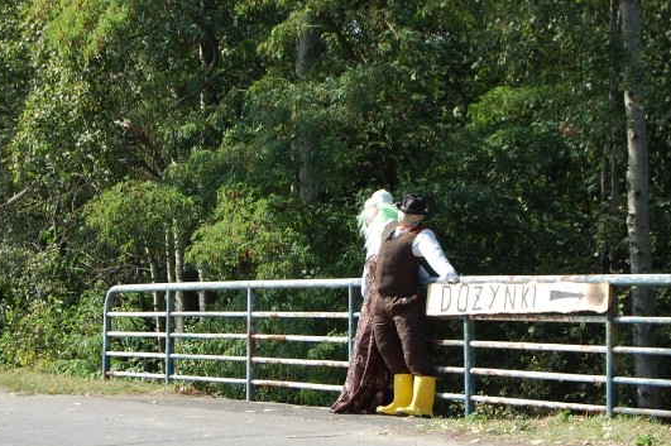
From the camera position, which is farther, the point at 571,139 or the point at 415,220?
the point at 571,139

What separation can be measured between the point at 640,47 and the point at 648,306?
11.5 feet

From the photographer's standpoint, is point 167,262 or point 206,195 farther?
point 167,262

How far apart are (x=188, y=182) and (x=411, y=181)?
349 cm

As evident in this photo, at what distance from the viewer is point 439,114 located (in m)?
20.1

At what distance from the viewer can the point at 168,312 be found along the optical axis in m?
14.5

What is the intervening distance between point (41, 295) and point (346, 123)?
8956 millimetres

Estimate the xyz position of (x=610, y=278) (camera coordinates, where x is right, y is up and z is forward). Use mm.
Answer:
(2155, -435, 9509)

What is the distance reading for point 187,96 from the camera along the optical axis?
20.8 metres

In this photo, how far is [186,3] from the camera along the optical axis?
61.7 feet

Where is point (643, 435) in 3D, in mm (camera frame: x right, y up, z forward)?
(2204, -1519, 8674)

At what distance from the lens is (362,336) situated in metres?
11.3

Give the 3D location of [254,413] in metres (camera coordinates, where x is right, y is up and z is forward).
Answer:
(-0.76, -1.80, 11.64)

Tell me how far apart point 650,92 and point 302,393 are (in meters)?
6.24

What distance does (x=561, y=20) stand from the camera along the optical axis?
15.5 meters

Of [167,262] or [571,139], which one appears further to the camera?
[167,262]

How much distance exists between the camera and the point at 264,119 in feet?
58.6

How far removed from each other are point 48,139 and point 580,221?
8.81 metres

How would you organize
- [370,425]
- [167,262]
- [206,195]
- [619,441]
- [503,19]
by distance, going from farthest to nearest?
1. [167,262]
2. [206,195]
3. [503,19]
4. [370,425]
5. [619,441]

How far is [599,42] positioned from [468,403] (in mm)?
6506

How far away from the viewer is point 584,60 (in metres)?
15.8

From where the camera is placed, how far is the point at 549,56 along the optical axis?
52.5 feet

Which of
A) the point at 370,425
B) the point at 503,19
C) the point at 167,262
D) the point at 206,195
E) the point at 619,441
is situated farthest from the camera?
the point at 167,262
